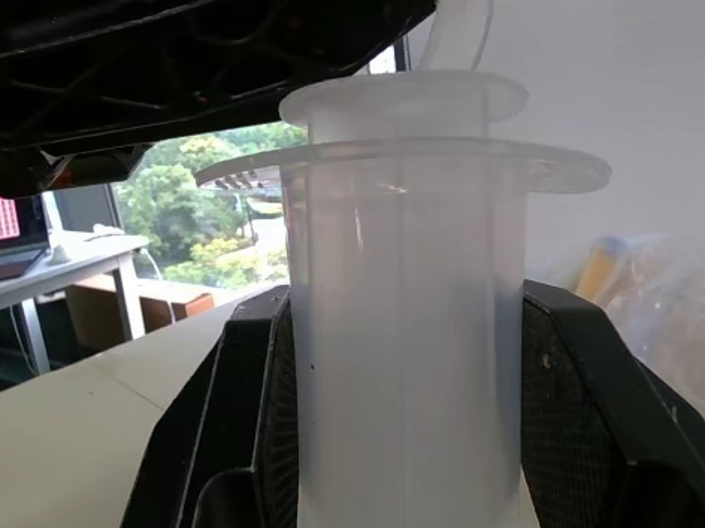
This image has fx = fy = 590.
How much depth separates the spot at pixel (420, 522) from the spot at pixel (30, 227)? -> 86.3 centimetres
Need depth of the spot at pixel (523, 145) from the camera. -> 7.7 centimetres
Give the depth of the spot at pixel (253, 108) relative to the camera. -> 9.6 centimetres
The spot at pixel (520, 394) — depth? -> 8.5 centimetres
How far into the scene is the spot at pixel (480, 342), counting from the camera? -> 8.2 centimetres
Guess how far the spot at pixel (484, 211) is from the lens. -> 8.0 centimetres
